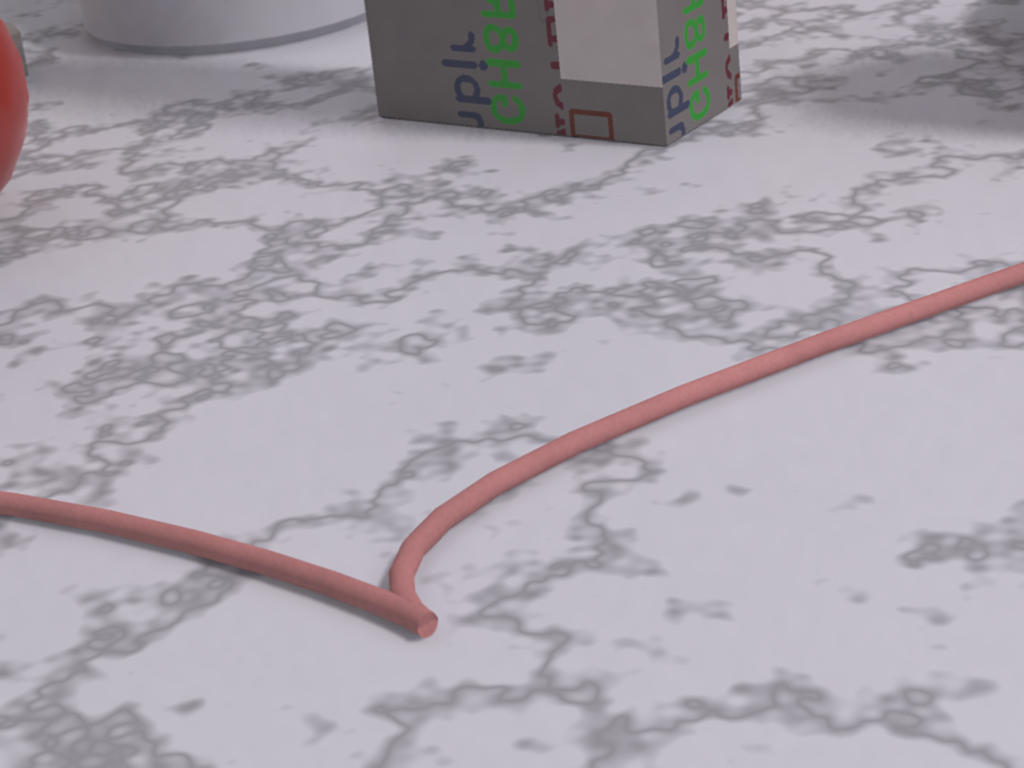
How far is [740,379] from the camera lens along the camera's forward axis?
423 millimetres

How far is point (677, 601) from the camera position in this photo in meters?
0.353

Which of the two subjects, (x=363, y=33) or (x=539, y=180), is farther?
(x=363, y=33)

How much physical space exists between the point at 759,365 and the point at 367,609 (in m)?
0.104

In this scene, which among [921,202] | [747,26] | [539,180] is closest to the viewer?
[921,202]

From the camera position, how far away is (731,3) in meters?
0.577

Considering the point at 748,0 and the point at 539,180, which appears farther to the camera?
the point at 748,0

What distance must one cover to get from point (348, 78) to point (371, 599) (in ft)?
1.036

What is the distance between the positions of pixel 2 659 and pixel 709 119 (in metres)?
0.278

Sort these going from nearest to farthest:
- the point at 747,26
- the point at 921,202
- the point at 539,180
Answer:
the point at 921,202 < the point at 539,180 < the point at 747,26

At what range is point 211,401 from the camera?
444 millimetres

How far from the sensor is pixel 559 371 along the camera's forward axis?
440 millimetres

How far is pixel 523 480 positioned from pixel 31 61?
1.182 feet

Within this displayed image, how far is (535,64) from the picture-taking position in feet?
1.877

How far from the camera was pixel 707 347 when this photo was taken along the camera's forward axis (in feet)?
1.456

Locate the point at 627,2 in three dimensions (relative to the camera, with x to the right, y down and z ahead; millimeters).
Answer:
(28, -93, 550)

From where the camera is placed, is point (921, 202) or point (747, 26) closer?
point (921, 202)

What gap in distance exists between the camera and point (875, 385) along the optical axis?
1.377ft

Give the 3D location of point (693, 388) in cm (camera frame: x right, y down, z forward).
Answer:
(3.4, 0.1, 41.8)

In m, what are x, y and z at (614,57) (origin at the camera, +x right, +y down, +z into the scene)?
(0.025, -0.081, 0.558)

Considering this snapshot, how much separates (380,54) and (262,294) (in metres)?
0.125

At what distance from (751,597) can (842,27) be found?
32.7 centimetres

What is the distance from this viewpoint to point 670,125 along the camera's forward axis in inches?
22.03
